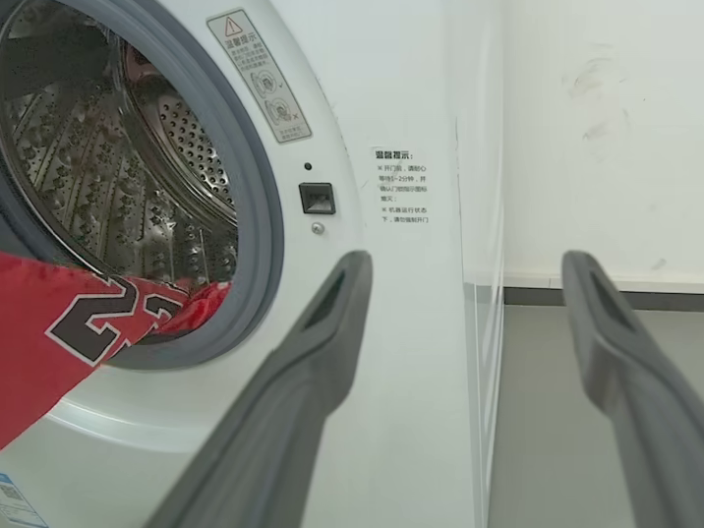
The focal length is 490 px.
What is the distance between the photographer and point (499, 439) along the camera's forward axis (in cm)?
70.9

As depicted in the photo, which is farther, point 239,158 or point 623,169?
point 623,169

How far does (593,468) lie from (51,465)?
25.38 inches

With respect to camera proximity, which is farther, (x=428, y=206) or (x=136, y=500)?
(x=136, y=500)

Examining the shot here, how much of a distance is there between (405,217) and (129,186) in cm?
60.2

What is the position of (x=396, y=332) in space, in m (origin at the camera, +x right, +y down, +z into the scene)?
(0.031, 0.048, 0.347)

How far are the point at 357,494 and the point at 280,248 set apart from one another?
0.800ft

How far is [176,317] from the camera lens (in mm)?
455

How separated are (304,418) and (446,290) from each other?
24.9 cm

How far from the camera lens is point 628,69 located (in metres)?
0.704

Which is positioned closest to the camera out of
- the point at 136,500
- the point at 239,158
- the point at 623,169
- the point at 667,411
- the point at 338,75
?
the point at 667,411

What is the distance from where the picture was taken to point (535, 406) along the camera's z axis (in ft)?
2.450

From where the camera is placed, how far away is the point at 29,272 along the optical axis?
14.27 inches

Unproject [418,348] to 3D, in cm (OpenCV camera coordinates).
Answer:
(4.7, 6.0, 34.9)

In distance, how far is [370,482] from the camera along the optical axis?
44.4cm

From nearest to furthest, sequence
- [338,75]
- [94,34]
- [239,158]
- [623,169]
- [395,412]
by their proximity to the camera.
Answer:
[338,75], [239,158], [395,412], [94,34], [623,169]

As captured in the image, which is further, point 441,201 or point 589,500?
point 589,500

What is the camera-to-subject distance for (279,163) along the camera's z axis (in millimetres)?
334

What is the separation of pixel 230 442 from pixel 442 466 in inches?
14.80

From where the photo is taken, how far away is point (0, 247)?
51.3 cm

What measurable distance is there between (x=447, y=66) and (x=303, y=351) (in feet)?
0.689

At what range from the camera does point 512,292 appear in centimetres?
96.7

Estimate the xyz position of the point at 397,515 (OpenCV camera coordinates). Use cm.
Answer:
(4.2, 23.2, 46.0)
